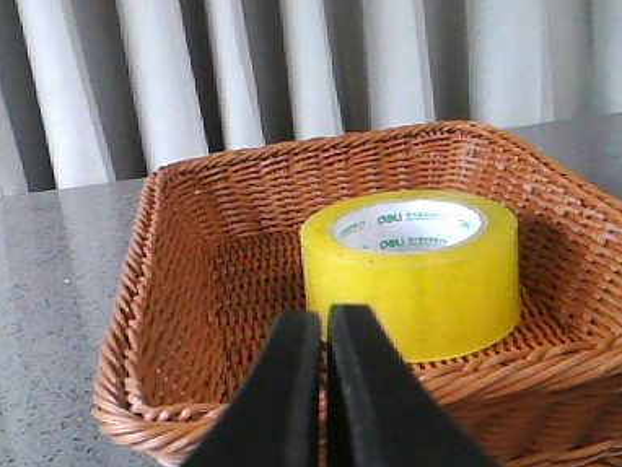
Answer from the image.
farther object (point column 5, row 10 | point column 238, row 158): Point column 5, row 10
farther object (point column 442, row 306 | point column 486, row 191): Point column 486, row 191
farther object (point column 129, row 173 | point column 326, row 161): Point column 129, row 173
